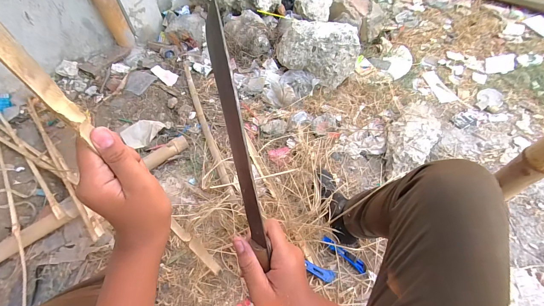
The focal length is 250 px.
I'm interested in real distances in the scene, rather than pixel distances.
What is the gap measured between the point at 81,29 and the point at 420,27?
1618 mm

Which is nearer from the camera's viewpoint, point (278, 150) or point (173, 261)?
point (173, 261)

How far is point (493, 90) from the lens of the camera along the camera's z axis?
1038mm

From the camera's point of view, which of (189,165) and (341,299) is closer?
(341,299)

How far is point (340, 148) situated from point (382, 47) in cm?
59.3

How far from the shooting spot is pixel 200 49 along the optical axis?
1.253 metres

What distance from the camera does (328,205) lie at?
70.5cm

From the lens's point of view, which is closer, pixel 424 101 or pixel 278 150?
pixel 278 150

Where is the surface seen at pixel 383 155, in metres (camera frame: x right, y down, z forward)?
(0.405, 0.010, 0.923)

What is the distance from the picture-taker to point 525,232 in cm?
76.6

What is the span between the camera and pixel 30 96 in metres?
1.090

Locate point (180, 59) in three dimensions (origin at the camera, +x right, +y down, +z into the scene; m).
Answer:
(-0.439, -0.449, 1.217)

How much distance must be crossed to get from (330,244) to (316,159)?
299mm

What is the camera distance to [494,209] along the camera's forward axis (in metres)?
0.309

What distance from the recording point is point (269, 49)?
1184 millimetres

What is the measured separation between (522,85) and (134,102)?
1600 mm

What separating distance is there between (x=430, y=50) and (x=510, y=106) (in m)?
0.409

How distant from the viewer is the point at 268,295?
0.274m

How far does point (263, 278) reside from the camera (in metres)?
0.281

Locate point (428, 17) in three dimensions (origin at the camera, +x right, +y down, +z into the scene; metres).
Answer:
(0.818, -0.708, 1.334)

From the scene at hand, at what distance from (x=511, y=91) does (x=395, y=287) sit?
1.135 metres

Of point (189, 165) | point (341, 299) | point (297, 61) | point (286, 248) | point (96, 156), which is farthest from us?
point (297, 61)

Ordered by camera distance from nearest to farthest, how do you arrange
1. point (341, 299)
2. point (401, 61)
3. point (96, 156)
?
point (96, 156) < point (341, 299) < point (401, 61)
